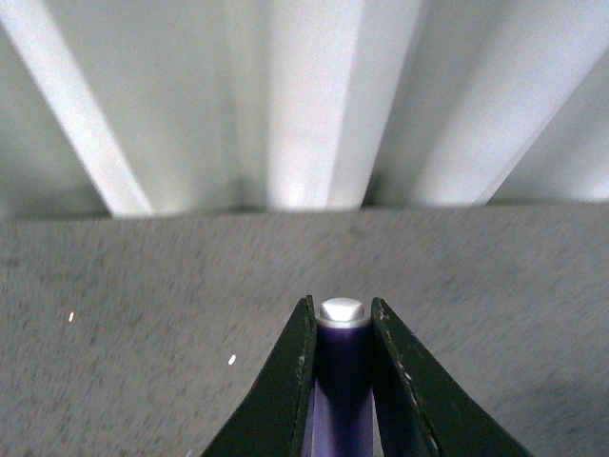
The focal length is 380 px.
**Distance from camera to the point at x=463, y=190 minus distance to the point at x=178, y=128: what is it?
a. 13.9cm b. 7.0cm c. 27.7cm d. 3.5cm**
b

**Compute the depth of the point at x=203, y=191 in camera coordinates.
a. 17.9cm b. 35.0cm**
b

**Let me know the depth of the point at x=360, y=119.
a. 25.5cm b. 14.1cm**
a

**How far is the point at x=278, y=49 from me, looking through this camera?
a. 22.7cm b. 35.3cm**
a

